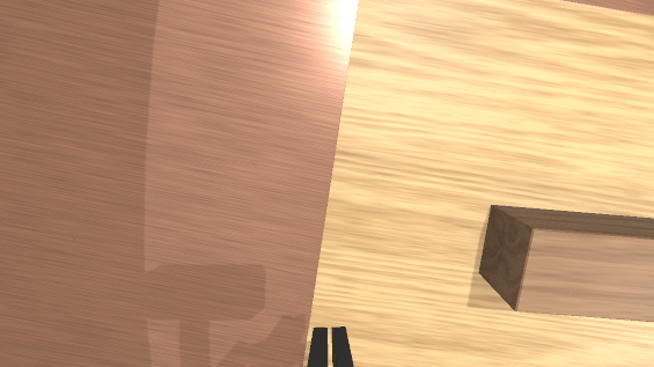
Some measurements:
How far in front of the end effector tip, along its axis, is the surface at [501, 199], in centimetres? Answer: approximately 10.1 centimetres
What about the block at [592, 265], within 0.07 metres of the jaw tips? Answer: no
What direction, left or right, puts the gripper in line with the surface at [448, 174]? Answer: right
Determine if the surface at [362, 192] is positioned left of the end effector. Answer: no
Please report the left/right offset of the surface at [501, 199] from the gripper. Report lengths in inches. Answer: 4.7 inches right
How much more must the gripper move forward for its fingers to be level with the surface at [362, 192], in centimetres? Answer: approximately 10.2 centimetres
